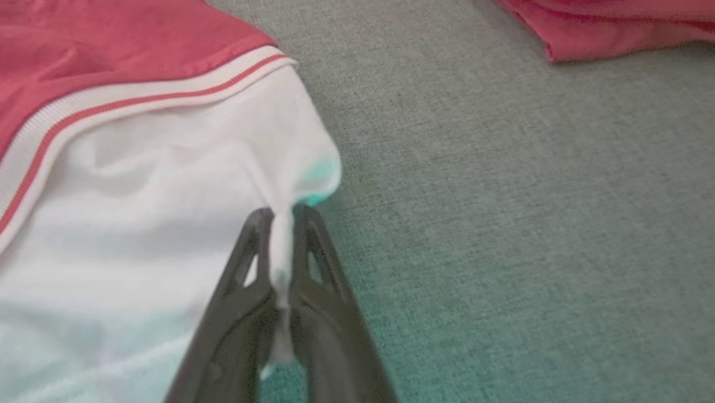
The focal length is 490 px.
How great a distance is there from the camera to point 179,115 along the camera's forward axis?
0.141 meters

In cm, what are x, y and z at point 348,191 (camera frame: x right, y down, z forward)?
(-0.3, -0.3, 16.0)

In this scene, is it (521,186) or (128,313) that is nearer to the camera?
(128,313)

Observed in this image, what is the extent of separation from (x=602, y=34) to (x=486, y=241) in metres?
0.098

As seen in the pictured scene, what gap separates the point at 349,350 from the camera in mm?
70

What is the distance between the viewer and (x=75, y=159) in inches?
5.02

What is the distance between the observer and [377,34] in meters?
0.205

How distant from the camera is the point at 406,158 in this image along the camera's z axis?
0.553 ft

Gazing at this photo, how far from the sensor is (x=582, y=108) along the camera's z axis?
0.602 ft

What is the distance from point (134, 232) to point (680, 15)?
0.651 ft

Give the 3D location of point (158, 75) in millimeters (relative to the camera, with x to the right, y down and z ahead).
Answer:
(-65, -41, 150)

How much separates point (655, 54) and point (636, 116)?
37 millimetres

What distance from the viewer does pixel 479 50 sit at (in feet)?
0.659

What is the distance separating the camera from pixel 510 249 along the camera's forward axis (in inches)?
5.98

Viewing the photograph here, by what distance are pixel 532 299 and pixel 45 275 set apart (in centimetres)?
13.3

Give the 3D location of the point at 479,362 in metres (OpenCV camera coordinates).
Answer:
(0.031, 0.042, 0.134)

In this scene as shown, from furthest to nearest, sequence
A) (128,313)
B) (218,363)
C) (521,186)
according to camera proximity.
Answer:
1. (521,186)
2. (128,313)
3. (218,363)

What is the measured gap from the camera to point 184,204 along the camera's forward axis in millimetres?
117

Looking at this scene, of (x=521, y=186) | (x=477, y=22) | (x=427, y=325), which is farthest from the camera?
(x=477, y=22)

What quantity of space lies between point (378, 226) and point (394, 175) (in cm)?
2.0

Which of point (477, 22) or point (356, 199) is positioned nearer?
point (356, 199)

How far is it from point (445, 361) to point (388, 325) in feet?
0.056
